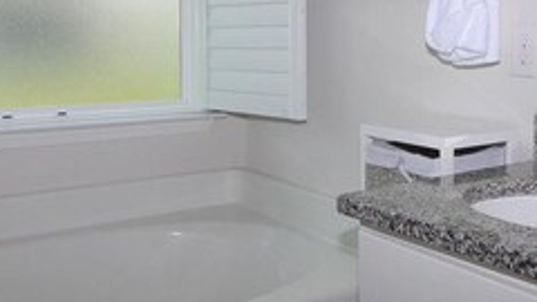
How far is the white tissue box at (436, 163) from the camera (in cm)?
174.1
